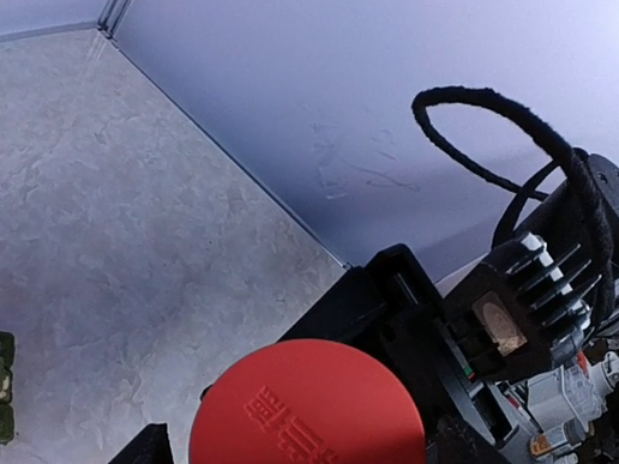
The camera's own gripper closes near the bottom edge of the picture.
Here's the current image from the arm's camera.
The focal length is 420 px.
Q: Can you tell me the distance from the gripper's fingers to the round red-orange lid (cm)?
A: 1.9 centimeters
